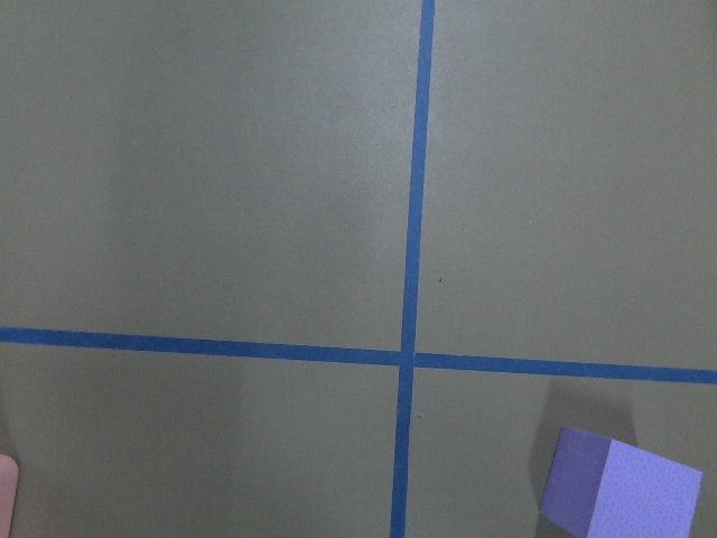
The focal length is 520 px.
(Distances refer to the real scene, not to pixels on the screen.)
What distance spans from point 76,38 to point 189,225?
158 millimetres

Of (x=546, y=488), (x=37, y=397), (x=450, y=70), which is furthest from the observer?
(x=450, y=70)

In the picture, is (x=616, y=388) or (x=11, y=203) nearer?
(x=11, y=203)

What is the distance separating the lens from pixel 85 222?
0.349 meters

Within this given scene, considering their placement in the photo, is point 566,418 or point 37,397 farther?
point 566,418

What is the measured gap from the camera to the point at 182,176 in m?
0.360

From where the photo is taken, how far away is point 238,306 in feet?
1.156

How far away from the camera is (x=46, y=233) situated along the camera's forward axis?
0.346 metres

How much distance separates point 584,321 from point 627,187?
10.9 centimetres

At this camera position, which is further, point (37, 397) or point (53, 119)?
point (53, 119)

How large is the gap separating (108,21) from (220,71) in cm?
8.7

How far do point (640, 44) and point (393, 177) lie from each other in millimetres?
231

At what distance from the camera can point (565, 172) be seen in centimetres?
38.9

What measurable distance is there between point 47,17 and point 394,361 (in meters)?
0.346

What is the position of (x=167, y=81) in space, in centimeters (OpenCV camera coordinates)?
(-13.6, -13.2, 36.8)

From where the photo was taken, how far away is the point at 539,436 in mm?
361

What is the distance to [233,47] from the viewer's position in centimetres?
37.6

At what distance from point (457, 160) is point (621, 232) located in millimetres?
135

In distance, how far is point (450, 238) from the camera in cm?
37.4

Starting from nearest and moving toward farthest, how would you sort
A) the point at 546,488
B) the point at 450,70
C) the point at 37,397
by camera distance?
1. the point at 37,397
2. the point at 546,488
3. the point at 450,70

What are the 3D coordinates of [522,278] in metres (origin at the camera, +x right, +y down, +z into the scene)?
(0.119, 0.008, 0.375)

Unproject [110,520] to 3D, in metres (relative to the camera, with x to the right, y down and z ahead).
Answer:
(-0.158, 0.161, 0.327)

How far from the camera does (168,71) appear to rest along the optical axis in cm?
36.9
